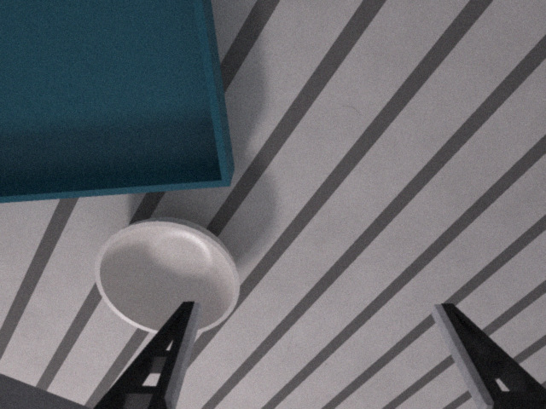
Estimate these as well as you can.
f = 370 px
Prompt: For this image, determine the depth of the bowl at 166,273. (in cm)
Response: 25.2 centimetres

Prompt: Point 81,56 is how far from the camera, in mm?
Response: 191 millimetres

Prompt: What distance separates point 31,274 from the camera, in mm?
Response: 259 millimetres

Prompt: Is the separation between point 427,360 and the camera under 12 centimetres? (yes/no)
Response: no

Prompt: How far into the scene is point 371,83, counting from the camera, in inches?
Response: 7.8 inches

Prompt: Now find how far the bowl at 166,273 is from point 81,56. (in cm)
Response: 13.9 centimetres

